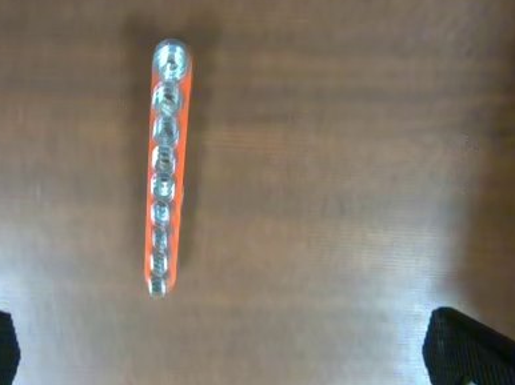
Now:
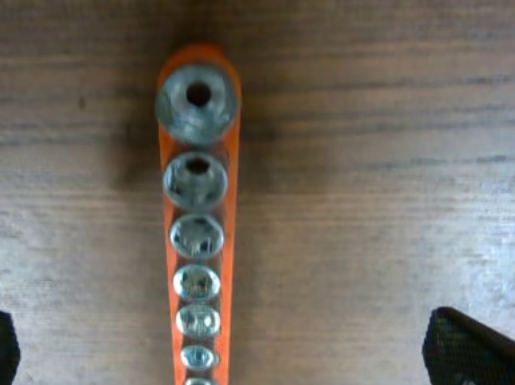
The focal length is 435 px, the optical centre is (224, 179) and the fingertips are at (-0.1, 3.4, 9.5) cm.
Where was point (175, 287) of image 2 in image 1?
[152, 162]
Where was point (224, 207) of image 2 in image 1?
[181, 119]
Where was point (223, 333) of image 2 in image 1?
[176, 204]
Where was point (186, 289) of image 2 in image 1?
[158, 163]
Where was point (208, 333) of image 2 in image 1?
[168, 198]
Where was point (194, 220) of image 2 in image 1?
[165, 123]
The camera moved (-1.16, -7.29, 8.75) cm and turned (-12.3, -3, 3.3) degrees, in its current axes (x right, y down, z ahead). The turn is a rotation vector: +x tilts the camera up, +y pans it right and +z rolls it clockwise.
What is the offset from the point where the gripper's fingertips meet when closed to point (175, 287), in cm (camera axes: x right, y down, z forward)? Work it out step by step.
In image 1: (152, 162)
Lens distortion: small
Corrected for the turn = (152, 162) rotated by (12.3, 3, -3.3) degrees = (170, 70)
Parallax in y = 70 − 287 = -217 px
Pixels from centre = 70 − 179 = -109 px
Depth = (focal length × move down − pixels from centre × move ahead) ÷ parallax = (435 × (-7.29) − (-109) × 8.75) ÷ (-217) = (-3171.15 − (-953.75)) ÷ (-217) = -2217.4 ÷ (-217) = 10.2 cm
Right of the camera = (x − centre x) × depth ÷ focal length = (175 − 224) × 10.2 ÷ 435 = -1.1 cm
Down from the camera = (y − centre y) × depth ÷ focal length = (287 − 179) × 10.2 ÷ 435 = 2.5 cm
From the fingertips = (right, down, depth) − fingertips = (-1.1, 2.5, 10.2) − (-0.1, 3.4, 9.5) = (-1.0, -0.9, 0.7) cm
Between the fingers? maybe
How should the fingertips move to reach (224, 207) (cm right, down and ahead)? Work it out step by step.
In image 1: (181, 119)
Lens distortion: small
Corrected for the turn = (181, 119) rotated by (12.3, 3, -3.3) degrees = (196, 22)
Parallax in y = 22 − 207 = -185 px
Pixels from centre = 22 − 179 = -157 px
Depth = (focal length × move down − pixels from centre × move ahead) ÷ parallax = (435 × (-7.29) − (-157) × 8.75) ÷ (-185) = (-3171.15 − (-1373.75)) ÷ (-185) = -1797.4 ÷ (-185) = 9.7 cm
Right of the camera = (x − centre x) × depth ÷ focal length = (224 − 224) × 9.7 ÷ 435 = 0.0 cm
Down from the camera = (y − centre y) × depth ÷ focal length = (207 − 179) × 9.7 ÷ 435 = 0.6 cm
From the fingertips = (right, down, depth) − fingertips = (0.0, 0.6, 9.7) − (-0.1, 3.4, 9.5) = (0.1, -2.8, 0.2) cm
Between the fingers? no
